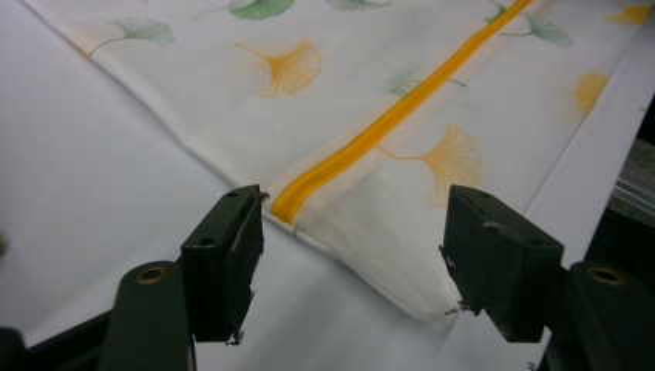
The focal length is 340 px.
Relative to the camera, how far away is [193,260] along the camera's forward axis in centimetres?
7.0

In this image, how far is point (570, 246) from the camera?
0.166 meters

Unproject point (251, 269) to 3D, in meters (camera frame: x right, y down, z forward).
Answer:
(-0.020, 0.022, 0.088)

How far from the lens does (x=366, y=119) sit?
208 mm

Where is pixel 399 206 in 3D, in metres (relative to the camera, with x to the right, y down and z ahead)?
(0.037, 0.011, 0.173)

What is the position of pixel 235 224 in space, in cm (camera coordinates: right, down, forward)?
(-2.3, 1.0, 8.2)

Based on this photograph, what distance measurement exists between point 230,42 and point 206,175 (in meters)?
0.120

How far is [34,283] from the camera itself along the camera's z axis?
0.462 ft

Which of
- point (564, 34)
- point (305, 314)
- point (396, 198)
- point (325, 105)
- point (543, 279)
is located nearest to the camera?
point (543, 279)

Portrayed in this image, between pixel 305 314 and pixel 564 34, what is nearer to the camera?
pixel 305 314

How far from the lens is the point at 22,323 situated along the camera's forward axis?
0.432 feet

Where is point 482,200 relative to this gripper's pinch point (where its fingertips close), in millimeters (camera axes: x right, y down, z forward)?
(32, -4, -24)

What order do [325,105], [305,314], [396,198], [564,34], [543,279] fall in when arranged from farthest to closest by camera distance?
[564,34] → [325,105] → [396,198] → [305,314] → [543,279]

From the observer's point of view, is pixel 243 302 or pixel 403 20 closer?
pixel 243 302

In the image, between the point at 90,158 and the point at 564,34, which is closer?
the point at 90,158

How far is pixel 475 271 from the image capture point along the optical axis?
0.086 m

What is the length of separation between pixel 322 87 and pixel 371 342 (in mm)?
157

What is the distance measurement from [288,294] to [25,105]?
19.4 centimetres

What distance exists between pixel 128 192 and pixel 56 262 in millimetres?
42

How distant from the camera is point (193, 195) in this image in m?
0.169

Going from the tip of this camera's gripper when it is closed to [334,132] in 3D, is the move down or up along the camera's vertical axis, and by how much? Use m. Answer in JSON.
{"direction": "up", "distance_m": 0.039}

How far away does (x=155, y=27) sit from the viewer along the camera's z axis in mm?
249

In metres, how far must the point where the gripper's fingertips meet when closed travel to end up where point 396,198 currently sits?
0.068

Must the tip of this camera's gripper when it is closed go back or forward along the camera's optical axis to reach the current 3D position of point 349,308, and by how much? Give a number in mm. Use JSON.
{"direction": "forward", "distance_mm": 29}

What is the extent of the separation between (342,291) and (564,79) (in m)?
0.231

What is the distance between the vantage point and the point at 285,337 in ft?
0.441

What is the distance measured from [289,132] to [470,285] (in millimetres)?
138
